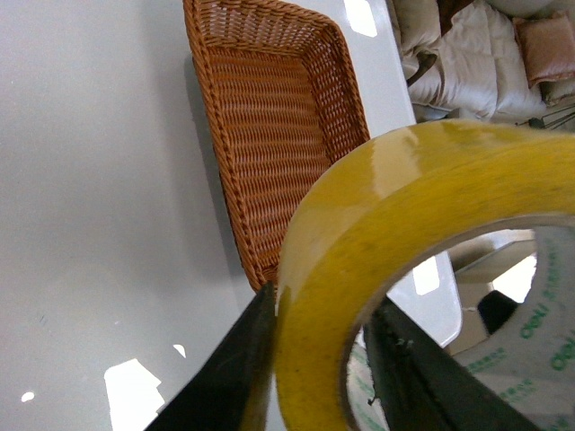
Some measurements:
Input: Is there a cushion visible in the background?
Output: Yes
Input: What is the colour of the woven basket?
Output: Brown
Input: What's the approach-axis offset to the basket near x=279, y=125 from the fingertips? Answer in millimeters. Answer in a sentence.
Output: The basket near x=279, y=125 is 389 mm ahead.
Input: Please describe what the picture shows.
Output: A large yellow ring resembling a roll of tape is held close to the camera by dark gripper fingers, above a pale table with a brown woven basket, with cushioned seating in the background.
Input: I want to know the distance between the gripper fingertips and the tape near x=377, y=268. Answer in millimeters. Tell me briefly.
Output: Estimated at 33 mm.
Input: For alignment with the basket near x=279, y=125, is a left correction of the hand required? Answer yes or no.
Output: Yes.
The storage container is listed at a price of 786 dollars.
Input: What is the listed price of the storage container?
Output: 786 dollars
